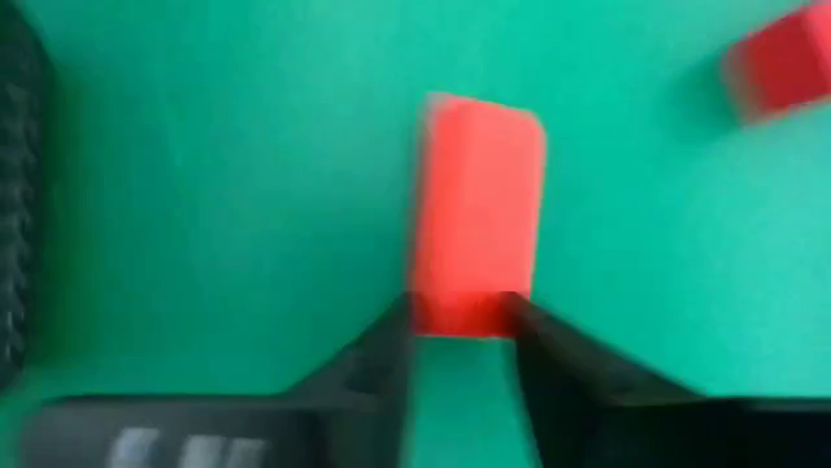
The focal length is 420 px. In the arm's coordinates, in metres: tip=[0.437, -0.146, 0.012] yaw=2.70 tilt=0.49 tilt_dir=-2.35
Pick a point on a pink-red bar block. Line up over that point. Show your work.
Pink-red bar block: pixel (475, 215)
Going straight down, the gripper lands at: (456, 306)
Gap right in the image ≈ 0.003 m
Gap up in the image ≈ 0.024 m
Image right, in the arm's axes = (cos(yaw), sin(yaw)) = (cos(2.70), sin(2.70)) = (-0.904, 0.427)
Image up, in the arm's axes = (-sin(yaw), cos(yaw)) = (-0.427, -0.904)
Move = gap right * image right + gap up * image up = 0.003 * (-0.904, 0.427) + 0.024 * (-0.427, -0.904) = (-0.013, -0.020) m
New position = tip + move = (0.437, -0.146) + (-0.013, -0.020) = (0.424, -0.166) m
Distance to move = sqrt((-0.013)^2 + (-0.020)^2) = 0.024 m
Already lined up (within 0.02 m)? 0.024 >= 0.02, so no
